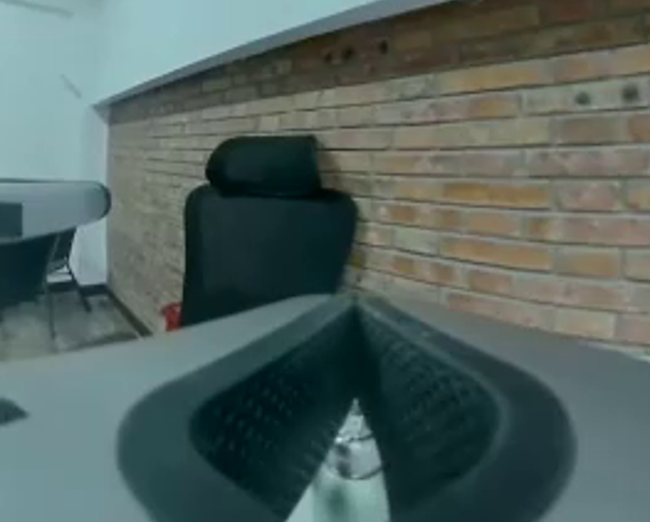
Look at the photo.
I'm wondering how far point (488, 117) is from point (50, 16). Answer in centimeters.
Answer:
about 325.7 cm
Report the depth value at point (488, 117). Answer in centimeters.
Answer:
about 67.3 cm
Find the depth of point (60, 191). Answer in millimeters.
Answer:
about 184 mm
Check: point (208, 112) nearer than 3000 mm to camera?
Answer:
yes
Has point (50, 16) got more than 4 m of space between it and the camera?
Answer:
no
